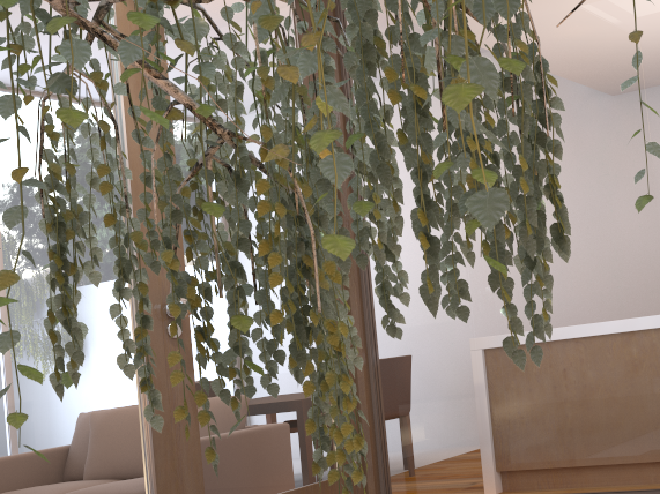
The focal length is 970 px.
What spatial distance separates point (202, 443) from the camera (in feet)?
13.1

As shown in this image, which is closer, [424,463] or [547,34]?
[547,34]

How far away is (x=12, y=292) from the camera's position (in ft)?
11.6

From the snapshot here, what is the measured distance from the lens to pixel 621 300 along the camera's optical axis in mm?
3807

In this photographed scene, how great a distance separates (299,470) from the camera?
4308 mm

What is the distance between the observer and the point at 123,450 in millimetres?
3731

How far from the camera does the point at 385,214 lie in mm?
1643

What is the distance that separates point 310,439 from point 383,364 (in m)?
0.48

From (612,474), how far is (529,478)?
1.28 ft

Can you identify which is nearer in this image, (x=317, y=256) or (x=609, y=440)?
(x=317, y=256)

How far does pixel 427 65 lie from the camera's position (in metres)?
1.36

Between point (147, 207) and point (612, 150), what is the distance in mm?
2669

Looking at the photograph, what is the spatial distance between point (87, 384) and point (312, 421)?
2.40 m

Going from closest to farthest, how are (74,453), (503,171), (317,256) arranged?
(317,256) < (74,453) < (503,171)

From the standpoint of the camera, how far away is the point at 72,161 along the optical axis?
3.77 metres

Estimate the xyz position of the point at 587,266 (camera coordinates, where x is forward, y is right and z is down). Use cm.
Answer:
(392, 102, 7)

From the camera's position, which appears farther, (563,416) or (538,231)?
(563,416)

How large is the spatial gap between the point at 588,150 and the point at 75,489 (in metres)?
2.18

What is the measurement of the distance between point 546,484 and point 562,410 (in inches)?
12.8

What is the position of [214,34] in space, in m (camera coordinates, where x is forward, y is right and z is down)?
(4.32, -0.45, -0.86)

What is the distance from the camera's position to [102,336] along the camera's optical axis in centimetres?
374

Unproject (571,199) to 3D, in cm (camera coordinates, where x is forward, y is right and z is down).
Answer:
(397, 96, -20)

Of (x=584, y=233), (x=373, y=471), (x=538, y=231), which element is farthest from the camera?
(x=373, y=471)
